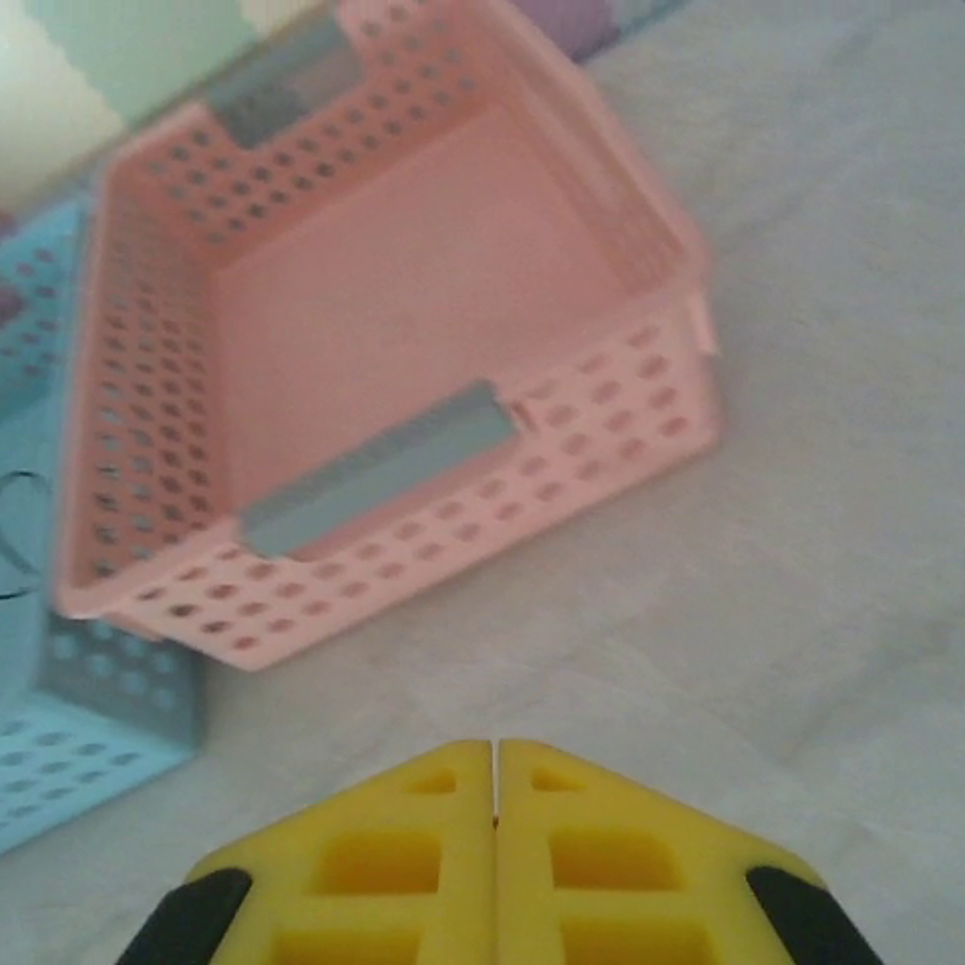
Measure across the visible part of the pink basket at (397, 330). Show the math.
Actual size ~ 21.1 cm
Opposite edges: (68, 452), (646, 163)
Apparent size = sqrt((646 - 68)**2 + (452 - 163)**2) = 646 px
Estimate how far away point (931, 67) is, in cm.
31.8
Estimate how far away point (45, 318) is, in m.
0.429
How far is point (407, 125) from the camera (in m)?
0.427
